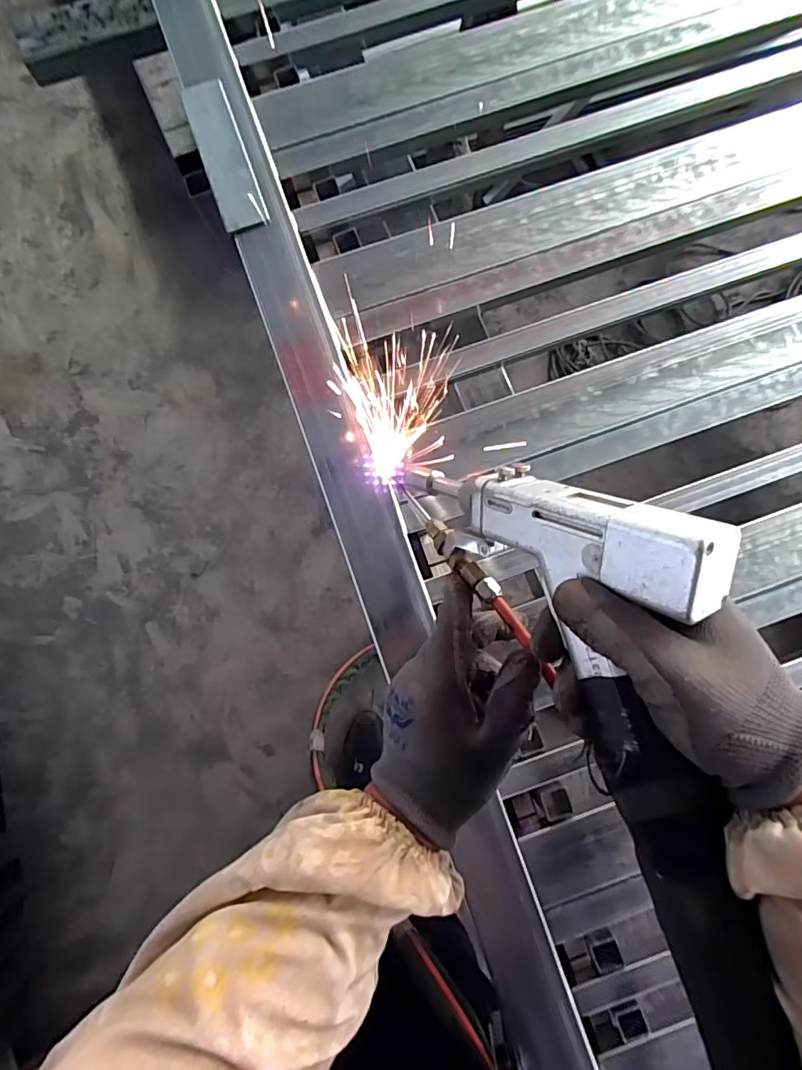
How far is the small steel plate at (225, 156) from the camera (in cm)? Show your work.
Edge pixels: (200, 83), (250, 229)
Actual span: about 12.6 cm
Span in the image = sqrt((250 - 200)^2 + (229 - 83)^2) = 154 px
Focal length: about 520 px
Distance from the camera = focal length * actual span / span in the image = 520 * 12.6 / 154 = 42.5 cm
